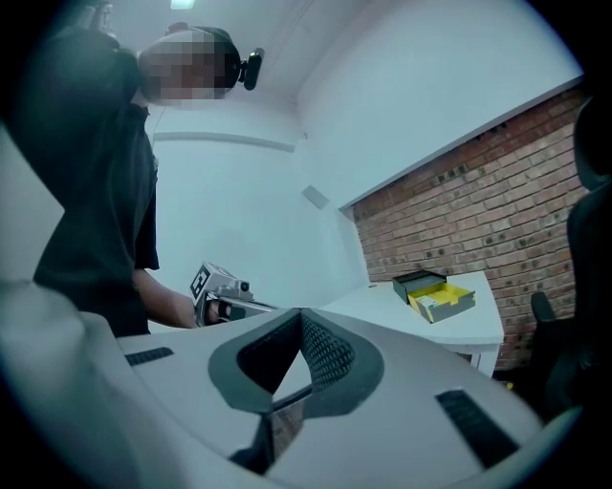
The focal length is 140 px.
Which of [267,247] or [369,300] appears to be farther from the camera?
[267,247]

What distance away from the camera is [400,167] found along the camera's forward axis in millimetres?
715

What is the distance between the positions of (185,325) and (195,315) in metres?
0.053

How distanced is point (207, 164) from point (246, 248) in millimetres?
713

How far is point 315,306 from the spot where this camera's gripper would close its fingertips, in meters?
1.027

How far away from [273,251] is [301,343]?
0.918 meters

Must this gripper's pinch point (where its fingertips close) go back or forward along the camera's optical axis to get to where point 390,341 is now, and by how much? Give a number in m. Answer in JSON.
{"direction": "back", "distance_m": 0.048}

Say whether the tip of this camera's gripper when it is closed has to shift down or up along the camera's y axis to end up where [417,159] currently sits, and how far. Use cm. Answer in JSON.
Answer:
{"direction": "up", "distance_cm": 50.8}

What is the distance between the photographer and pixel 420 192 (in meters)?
0.750

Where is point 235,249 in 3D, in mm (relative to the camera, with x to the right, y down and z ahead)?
(-445, 59, 869)

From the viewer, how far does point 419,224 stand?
0.784 metres

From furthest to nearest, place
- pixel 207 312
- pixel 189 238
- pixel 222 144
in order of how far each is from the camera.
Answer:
1. pixel 222 144
2. pixel 189 238
3. pixel 207 312

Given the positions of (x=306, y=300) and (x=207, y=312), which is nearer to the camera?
(x=207, y=312)

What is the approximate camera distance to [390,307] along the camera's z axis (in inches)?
22.59

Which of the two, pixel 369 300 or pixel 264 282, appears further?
pixel 264 282

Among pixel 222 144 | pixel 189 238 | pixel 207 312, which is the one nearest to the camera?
pixel 207 312

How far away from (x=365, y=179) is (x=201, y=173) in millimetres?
1179

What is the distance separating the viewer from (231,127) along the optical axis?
101.5cm

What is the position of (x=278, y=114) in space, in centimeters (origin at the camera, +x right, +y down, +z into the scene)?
(-31.0, -148.4, 135.4)

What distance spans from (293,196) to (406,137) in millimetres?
929

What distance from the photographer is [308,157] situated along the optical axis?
127.1cm

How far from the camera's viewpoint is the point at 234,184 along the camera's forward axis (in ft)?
3.164

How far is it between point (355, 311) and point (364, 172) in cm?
89.7

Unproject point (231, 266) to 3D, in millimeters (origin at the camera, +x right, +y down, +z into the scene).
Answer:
(-456, 165, 833)

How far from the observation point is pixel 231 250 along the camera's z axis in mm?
857

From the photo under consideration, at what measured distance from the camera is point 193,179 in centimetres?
81.8

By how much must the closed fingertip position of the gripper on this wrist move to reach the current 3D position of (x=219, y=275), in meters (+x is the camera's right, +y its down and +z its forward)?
(-0.137, 0.006, 0.111)
